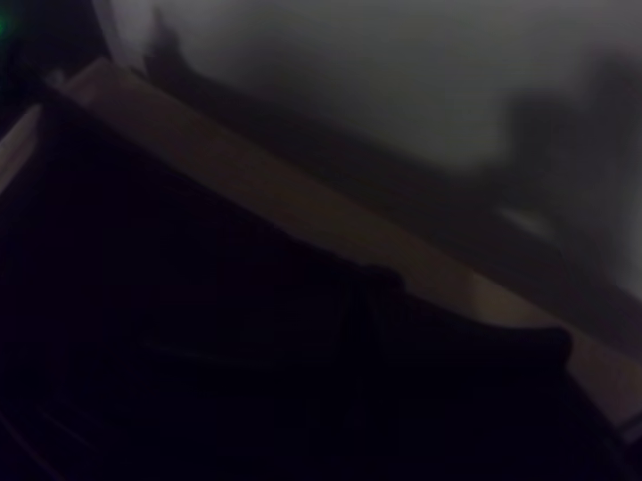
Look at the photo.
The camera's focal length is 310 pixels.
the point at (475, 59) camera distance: 173 mm
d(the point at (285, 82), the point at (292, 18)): 85 mm
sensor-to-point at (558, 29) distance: 112 mm
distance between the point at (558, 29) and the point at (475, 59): 70 mm
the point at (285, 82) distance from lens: 327 mm
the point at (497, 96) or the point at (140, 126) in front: The point at (497, 96)
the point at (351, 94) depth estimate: 282 mm
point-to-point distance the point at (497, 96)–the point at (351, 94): 147 mm
